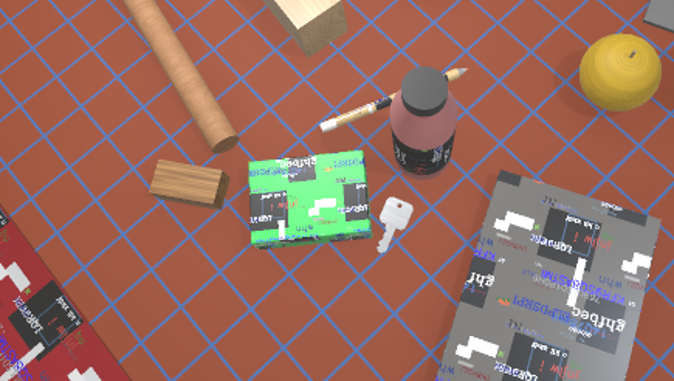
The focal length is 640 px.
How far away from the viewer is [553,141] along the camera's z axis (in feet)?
1.707

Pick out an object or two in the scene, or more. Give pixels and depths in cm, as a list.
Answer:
- bottle [423,123]: 41.7 cm
- block [189,185]: 52.4 cm

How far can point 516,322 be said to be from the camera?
47.3 cm

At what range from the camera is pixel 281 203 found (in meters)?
0.504

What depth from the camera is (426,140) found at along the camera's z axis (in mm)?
431

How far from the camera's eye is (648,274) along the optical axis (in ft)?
1.544

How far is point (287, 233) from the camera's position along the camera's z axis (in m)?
0.498

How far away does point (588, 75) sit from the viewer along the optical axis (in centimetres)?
48.9

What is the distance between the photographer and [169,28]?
0.568 meters
